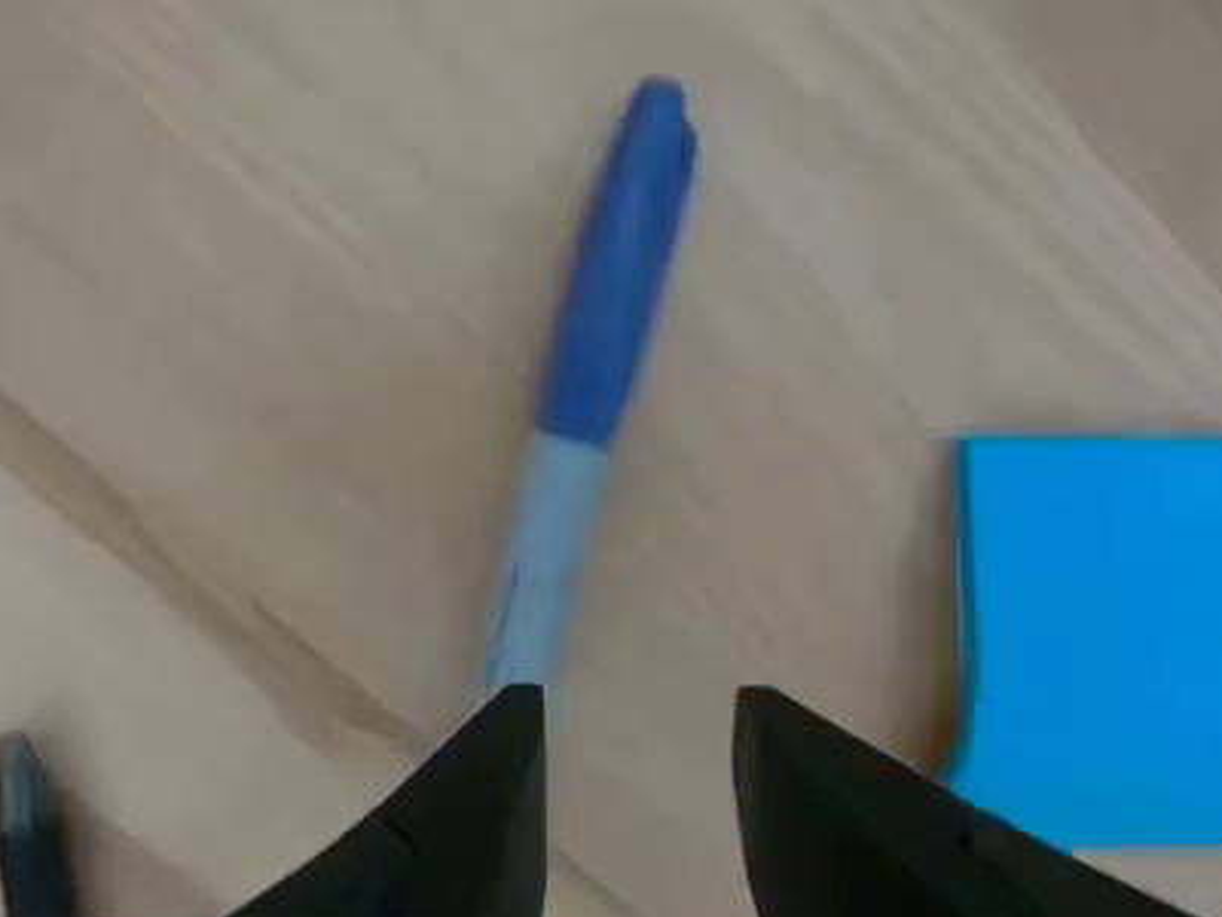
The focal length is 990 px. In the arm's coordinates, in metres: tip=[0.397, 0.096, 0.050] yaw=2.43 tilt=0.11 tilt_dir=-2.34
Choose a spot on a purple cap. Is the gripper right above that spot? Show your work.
Purple cap: pixel (591, 337)
Going straight down, the gripper lands at: (601, 585)
Gap right in the image ~ -0.003 m
Gap up in the image ~ 0.041 m
Image right, in the arm's axes = (cos(yaw), sin(yaw)) = (cos(2.43), sin(2.43)) = (-0.757, 0.653)
Image up, in the arm's axes = (-sin(yaw), cos(yaw)) = (-0.653, -0.757)
Move = gap right * image right + gap up * image up = -0.003 * (-0.757, 0.653) + 0.041 * (-0.653, -0.757) = (-0.025, -0.033) m
Target = tip + move = (0.397, 0.096) + (-0.025, -0.033) = (0.372, 0.063) m
Length of the move = sqrt((-0.025)**2 + (-0.033)**2) = 0.041 m
Lined up (within 0.02 m)? 0.041 >= 0.02, so no
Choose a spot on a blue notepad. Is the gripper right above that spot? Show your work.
Blue notepad: pixel (1196, 625)
Going straight down, the gripper lands at: (601, 585)
Gap right in the image ~ 0.097 m
Gap up in the image ~ -0.006 m
Image right, in the arm's axes = (cos(yaw), sin(yaw)) = (cos(2.43), sin(2.43)) = (-0.757, 0.653)
Image up, in the arm's axes = (-sin(yaw), cos(yaw)) = (-0.653, -0.757)
Move = gap right * image right + gap up * image up = 0.097 * (-0.757, 0.653) + (-0.006) * (-0.653, -0.757) = (-0.070, 0.068) m
Target = tip + move = (0.397, 0.096) + (-0.070, 0.068) = (0.327, 0.164) m
Length of the move = sqrt((-0.070)**2 + 0.068**2) = 0.098 m
Lined up (within 0.02 m)? 0.098 >= 0.02, so no
